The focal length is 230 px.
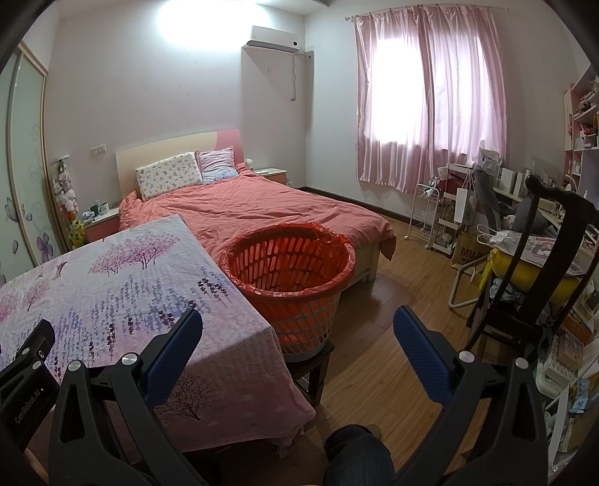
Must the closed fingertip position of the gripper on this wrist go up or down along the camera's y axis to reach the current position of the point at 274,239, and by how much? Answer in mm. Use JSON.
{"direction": "up", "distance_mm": 48}

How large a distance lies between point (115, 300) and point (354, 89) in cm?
299.4

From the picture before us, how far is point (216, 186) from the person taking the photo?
2.011 metres

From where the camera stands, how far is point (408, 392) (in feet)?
2.526

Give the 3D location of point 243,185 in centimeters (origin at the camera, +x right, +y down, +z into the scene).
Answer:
(-50.0, -52.4, 199.2)

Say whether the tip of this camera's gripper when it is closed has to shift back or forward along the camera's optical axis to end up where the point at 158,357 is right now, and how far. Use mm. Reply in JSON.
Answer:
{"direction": "back", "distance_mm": 63}

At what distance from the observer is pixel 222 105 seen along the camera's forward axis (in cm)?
222.9

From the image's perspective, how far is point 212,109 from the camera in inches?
85.55

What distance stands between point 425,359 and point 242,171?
260.3cm

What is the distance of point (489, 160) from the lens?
4.297 feet

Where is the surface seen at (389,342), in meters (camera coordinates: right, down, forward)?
(0.462, 0.500, 1.039)

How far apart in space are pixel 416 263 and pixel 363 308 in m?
0.724

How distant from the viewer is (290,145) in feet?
9.976

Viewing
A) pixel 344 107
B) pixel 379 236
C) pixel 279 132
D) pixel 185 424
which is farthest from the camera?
pixel 279 132

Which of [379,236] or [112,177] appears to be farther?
[112,177]

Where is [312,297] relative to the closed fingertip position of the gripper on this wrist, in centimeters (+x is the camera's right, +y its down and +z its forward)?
(1.9, 4.6, 22.7)

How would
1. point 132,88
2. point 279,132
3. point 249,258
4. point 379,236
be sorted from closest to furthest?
point 249,258, point 379,236, point 132,88, point 279,132

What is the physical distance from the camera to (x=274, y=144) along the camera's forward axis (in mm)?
2879

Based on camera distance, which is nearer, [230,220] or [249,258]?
[249,258]

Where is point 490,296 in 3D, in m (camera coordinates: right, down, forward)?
(0.783, 0.214, 0.683)

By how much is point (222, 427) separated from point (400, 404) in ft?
2.694

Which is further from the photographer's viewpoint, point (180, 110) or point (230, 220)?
point (180, 110)

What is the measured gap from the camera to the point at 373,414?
70.6 cm

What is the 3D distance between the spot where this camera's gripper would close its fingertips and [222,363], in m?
0.181

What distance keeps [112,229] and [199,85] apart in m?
1.782

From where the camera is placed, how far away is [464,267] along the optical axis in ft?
4.889

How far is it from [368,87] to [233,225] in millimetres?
2226
